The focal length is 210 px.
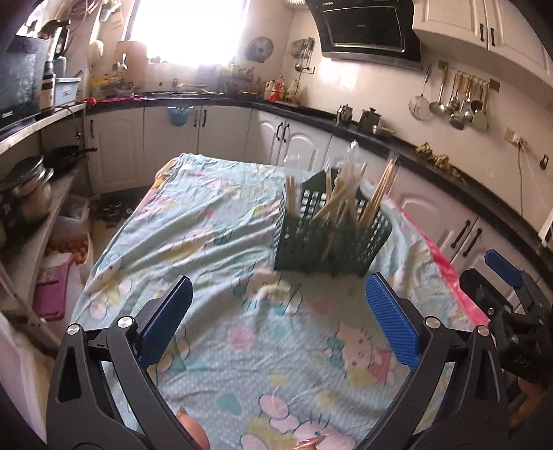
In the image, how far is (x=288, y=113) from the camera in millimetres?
1181

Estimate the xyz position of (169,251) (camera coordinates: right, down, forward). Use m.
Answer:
(-0.176, 0.051, 0.320)

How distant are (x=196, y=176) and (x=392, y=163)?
1.622 ft

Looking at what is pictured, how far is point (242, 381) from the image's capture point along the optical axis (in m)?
0.18

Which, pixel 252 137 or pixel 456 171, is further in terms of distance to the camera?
pixel 252 137

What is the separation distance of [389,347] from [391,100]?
148.0cm

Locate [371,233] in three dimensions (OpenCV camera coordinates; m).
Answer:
(0.150, 0.020, 0.311)

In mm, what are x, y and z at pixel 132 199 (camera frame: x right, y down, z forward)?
(-1040, -154, 1291)

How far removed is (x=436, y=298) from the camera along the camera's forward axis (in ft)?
1.09

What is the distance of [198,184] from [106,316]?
0.40 m

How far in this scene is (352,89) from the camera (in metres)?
1.36

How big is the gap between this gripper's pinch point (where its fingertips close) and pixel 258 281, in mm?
191

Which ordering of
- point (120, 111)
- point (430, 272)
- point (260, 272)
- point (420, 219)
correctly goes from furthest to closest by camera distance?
point (120, 111)
point (420, 219)
point (430, 272)
point (260, 272)

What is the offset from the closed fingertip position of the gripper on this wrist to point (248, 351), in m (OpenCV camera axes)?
(-0.033, 0.120, 0.088)

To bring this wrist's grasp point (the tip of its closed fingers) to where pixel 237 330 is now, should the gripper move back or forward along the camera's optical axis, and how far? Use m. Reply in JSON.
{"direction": "forward", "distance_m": 0.108}

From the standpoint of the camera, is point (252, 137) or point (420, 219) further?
point (252, 137)

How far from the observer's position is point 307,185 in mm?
340

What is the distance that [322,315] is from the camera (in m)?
0.28

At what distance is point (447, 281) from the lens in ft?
1.27

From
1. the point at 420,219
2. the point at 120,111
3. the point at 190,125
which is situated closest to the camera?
the point at 420,219

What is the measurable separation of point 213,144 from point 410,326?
1.66 metres

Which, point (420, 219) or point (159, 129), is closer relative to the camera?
point (420, 219)

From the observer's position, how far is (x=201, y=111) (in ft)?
4.26

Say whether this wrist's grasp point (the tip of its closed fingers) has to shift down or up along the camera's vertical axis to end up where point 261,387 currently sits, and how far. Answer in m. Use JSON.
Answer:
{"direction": "down", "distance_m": 0.148}

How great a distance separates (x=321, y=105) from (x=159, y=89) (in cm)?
145.2

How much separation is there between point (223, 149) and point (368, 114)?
3.624 ft

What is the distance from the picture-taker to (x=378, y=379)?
0.646 feet
